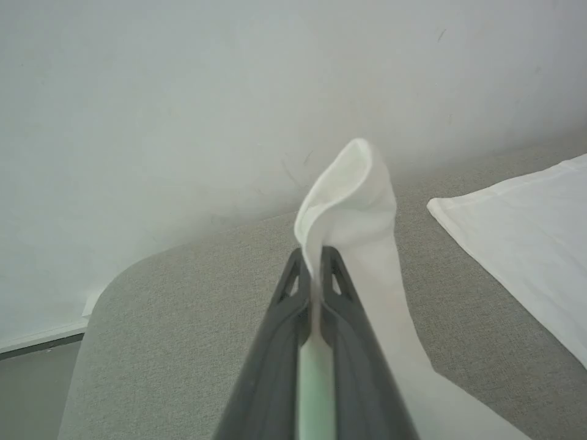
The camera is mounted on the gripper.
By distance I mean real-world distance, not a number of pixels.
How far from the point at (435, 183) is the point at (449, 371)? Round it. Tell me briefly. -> Best guess: 23 cm.
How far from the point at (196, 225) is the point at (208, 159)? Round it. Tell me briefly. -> Best guess: 15 cm.
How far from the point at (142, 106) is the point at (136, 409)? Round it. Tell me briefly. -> Best guess: 33 cm.
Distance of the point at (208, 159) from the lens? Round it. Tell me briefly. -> Its depth is about 45 cm.
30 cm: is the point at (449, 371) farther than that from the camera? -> Nope
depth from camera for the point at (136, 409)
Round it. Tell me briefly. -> It's 29 cm away.
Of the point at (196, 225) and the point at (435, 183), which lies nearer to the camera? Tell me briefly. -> The nearer one is the point at (435, 183).
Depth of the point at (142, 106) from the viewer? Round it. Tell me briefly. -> 38 cm or so.
